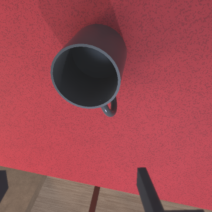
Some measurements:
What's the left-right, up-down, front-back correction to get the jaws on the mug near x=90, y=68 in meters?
About 0.009 m to the right, 0.022 m up and 0.244 m forward.

